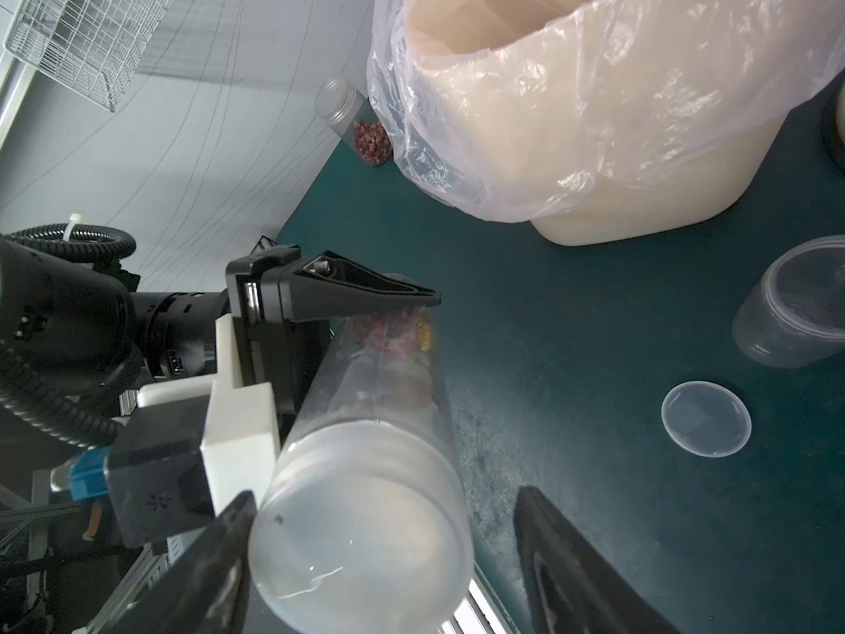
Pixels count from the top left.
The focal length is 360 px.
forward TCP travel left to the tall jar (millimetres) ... 19
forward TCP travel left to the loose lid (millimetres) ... 161
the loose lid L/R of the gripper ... right
